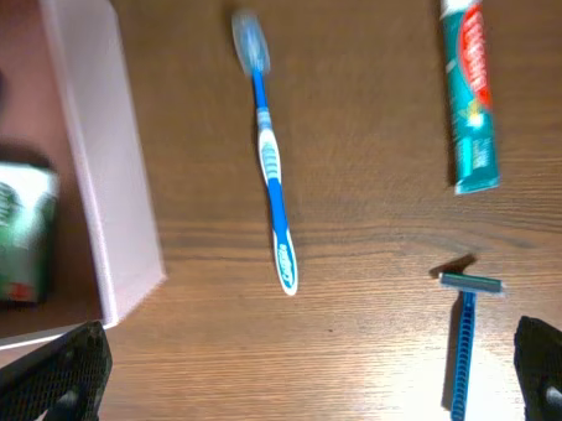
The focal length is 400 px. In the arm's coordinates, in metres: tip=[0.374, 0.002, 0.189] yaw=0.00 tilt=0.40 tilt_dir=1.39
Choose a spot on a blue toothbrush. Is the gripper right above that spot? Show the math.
Blue toothbrush: at (248, 32)
Spot straight below the gripper: (282, 236)
Error right in the picture: about -0.023 m
Error up in the picture: about 0.134 m
Picture right, in the arm's axes = (cos(yaw), sin(yaw)) = (cos(0.00), sin(0.00)) = (1.000, 0.000)
Picture up, in the arm's axes = (-sin(yaw), cos(yaw)) = (0.000, 1.000)
Move = error right * picture right + error up * picture up = -0.023 * (1.000, 0.000) + 0.134 * (0.000, 1.000) = (-0.023, 0.134) m
Goal = tip + move = (0.374, 0.002) + (-0.023, 0.134) = (0.351, 0.136) m
Length of the move = sqrt((-0.023)^2 + 0.134^2) = 0.136 m
Lined up (within 0.02 m)? 0.136 >= 0.02, so no
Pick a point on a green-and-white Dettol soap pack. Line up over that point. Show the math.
Green-and-white Dettol soap pack: at (0, 193)
Spot straight below the gripper: (282, 236)
Error right in the picture: about -0.176 m
Error up in the picture: about 0.030 m
Picture right, in the arm's axes = (cos(yaw), sin(yaw)) = (cos(0.00), sin(0.00)) = (1.000, 0.000)
Picture up, in the arm's axes = (-sin(yaw), cos(yaw)) = (0.000, 1.000)
Move = error right * picture right + error up * picture up = -0.176 * (1.000, 0.000) + 0.030 * (0.000, 1.000) = (-0.176, 0.030) m
Goal = tip + move = (0.374, 0.002) + (-0.176, 0.030) = (0.198, 0.032) m
Length of the move = sqrt((-0.176)^2 + 0.030^2) = 0.179 m
Lined up to begin with (within 0.02 m)? 0.179 >= 0.02, so no
